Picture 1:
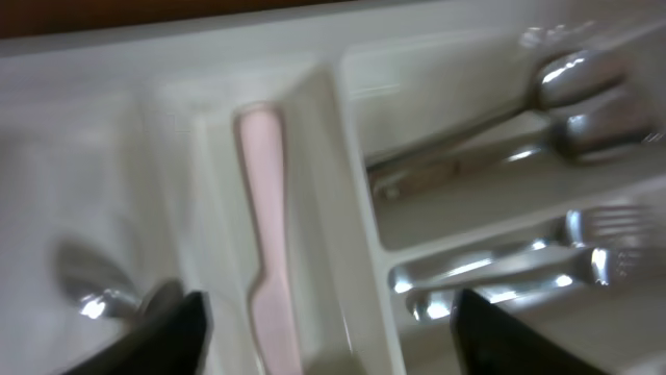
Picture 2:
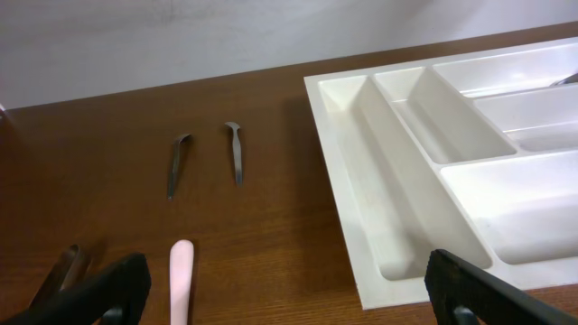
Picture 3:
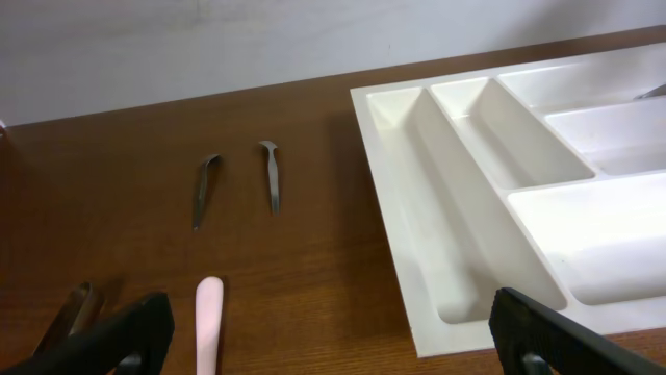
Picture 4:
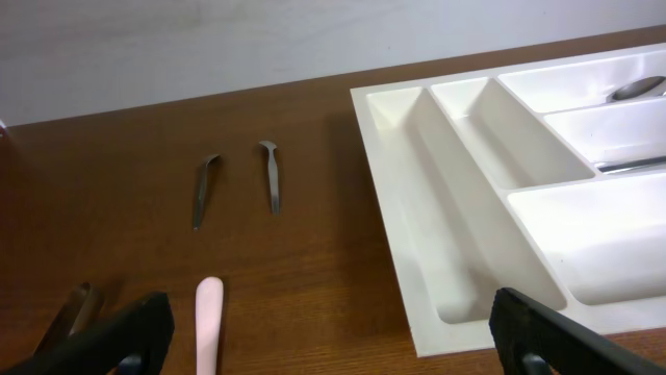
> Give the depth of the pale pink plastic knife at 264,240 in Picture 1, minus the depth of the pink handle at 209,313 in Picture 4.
-2.4 in
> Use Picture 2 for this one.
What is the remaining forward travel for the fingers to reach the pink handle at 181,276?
4.5 in
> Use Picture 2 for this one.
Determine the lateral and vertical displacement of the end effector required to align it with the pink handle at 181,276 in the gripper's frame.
3.7 in to the left, 5.1 in down
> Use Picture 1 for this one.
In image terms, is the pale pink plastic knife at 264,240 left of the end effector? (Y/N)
Y
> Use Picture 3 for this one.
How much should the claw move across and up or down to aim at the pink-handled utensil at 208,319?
3.7 in to the left, 5.1 in down
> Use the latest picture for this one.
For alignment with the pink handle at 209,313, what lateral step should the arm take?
3.8 in to the left
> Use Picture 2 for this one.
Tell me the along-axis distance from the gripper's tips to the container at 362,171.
9.0 in
